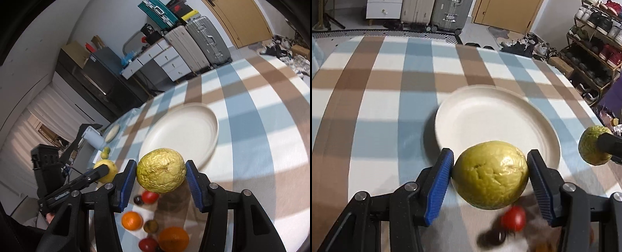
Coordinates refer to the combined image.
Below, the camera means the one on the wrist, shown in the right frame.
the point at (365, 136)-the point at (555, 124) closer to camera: point at (365, 136)
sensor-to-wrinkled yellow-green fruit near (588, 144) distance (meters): 0.161
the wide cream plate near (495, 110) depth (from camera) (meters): 0.311
